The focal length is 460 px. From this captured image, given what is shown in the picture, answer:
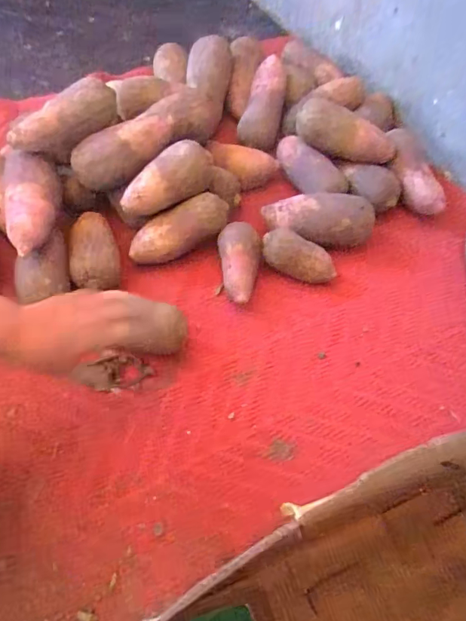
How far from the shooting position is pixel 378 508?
0.527m

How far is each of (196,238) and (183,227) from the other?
24mm

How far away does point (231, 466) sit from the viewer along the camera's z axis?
21.99 inches

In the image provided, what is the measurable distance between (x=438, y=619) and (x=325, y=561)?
0.122 metres

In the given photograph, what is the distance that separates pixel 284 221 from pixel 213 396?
27.6cm

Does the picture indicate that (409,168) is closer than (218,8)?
Yes

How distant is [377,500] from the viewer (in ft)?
1.737

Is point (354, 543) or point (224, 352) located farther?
point (224, 352)

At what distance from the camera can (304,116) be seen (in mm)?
700

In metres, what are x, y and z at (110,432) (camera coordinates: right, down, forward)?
(-0.154, 0.154, 0.580)

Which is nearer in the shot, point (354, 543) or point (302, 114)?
point (354, 543)

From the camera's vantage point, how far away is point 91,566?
0.503m

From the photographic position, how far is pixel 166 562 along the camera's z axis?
20.15 inches

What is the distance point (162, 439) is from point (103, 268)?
243mm

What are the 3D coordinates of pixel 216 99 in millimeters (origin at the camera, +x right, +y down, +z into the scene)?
(-29, -362, 793)

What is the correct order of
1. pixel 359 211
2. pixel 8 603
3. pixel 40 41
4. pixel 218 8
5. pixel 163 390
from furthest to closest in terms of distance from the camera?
pixel 218 8, pixel 40 41, pixel 359 211, pixel 163 390, pixel 8 603

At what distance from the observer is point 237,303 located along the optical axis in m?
0.654

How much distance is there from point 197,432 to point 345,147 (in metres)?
0.484

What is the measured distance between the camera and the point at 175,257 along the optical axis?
0.661 metres

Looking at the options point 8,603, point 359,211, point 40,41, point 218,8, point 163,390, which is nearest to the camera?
point 8,603

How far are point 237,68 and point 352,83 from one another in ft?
0.666

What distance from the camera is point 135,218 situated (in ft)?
2.160

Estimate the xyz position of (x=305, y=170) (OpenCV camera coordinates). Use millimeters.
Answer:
(116, -222, 734)
